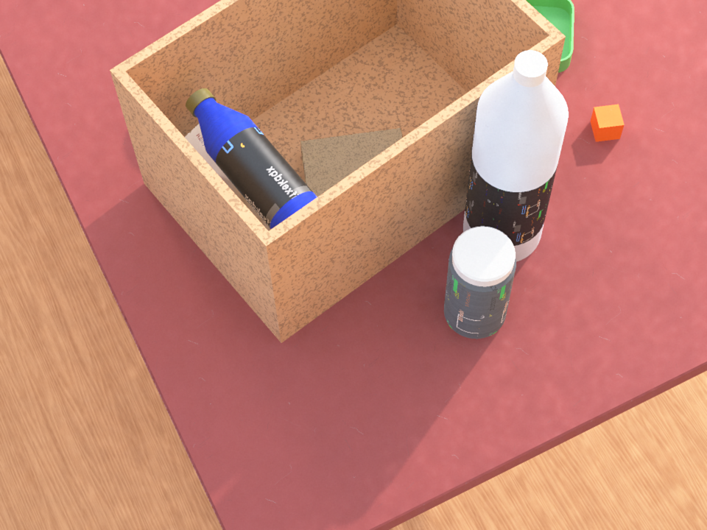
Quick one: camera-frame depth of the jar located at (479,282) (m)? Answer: 1.30
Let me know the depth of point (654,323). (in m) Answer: 1.42
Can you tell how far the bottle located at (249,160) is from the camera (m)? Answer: 1.33
